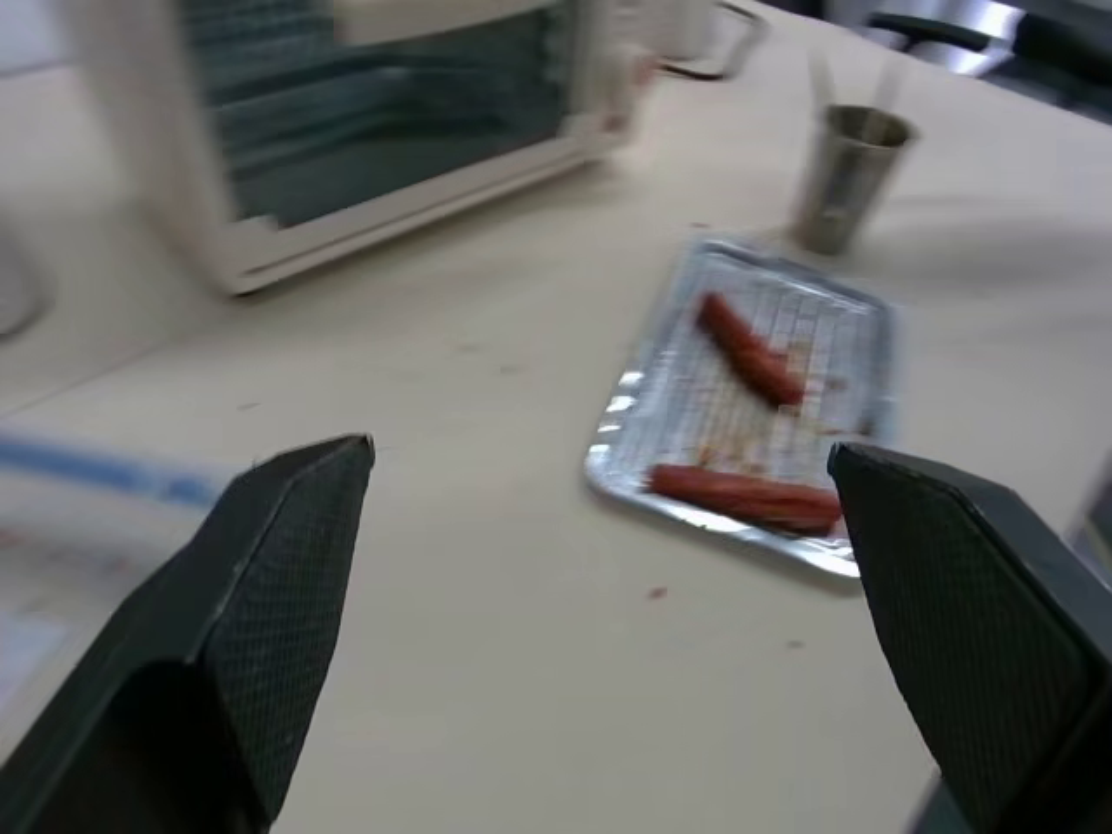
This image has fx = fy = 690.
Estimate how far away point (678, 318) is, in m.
0.403
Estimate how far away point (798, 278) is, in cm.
43.3
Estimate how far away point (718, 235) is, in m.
0.469
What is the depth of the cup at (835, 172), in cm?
43.7
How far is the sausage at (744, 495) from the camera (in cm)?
30.5
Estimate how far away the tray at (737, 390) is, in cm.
35.5
